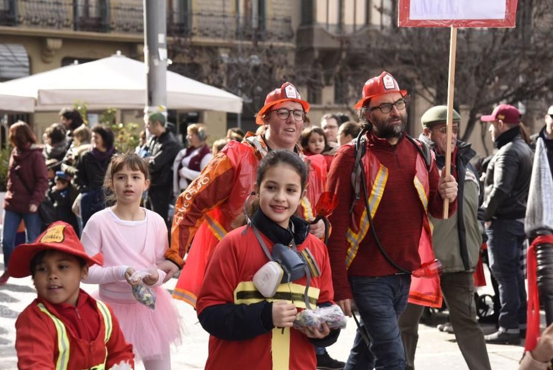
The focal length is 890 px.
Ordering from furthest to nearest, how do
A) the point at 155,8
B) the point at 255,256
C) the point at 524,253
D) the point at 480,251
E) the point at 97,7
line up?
1. the point at 97,7
2. the point at 155,8
3. the point at 524,253
4. the point at 480,251
5. the point at 255,256

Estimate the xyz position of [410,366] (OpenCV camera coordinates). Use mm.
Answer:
(875, 1181, 5837)

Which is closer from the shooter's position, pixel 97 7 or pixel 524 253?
pixel 524 253

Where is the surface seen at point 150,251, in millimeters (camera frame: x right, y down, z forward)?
(-669, 352, 4737)

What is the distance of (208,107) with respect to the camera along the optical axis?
14.1 m

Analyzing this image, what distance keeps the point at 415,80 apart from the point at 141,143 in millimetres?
11702

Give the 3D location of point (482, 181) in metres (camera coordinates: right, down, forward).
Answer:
(2.02, -0.03, 8.79)

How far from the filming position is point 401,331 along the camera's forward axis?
5865mm

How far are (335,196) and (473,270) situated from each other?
5.88 ft

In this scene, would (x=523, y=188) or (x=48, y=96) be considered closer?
(x=523, y=188)

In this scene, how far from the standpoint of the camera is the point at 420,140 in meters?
5.47

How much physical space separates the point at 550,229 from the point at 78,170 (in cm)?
802

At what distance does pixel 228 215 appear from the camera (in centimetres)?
484

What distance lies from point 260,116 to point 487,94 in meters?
16.7

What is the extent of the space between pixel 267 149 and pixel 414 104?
27.8 m

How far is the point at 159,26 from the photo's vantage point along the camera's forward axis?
1095cm

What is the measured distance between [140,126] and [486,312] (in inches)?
799

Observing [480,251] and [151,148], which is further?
[151,148]

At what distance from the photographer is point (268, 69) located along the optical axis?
26211 millimetres

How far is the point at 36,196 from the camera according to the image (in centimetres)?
1005

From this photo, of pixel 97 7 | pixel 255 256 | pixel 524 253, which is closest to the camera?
pixel 255 256

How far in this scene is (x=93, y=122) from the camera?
78.0 feet

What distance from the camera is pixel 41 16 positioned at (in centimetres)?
2709
